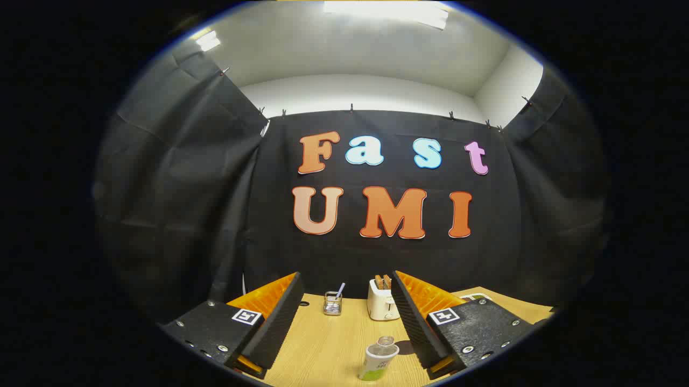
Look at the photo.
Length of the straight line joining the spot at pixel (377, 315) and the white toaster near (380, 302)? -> 6.6 centimeters
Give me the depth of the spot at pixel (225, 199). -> 78.3 centimeters
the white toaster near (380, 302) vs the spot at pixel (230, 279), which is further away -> The spot at pixel (230, 279)
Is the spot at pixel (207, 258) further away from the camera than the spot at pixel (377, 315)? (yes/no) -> Yes
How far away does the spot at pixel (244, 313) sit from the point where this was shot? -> 6.4 centimeters
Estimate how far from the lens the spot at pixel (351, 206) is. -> 93.1 centimeters
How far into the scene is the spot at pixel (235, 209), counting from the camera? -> 83.0 centimeters
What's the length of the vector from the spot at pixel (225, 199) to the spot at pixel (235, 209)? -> 8.7 centimeters
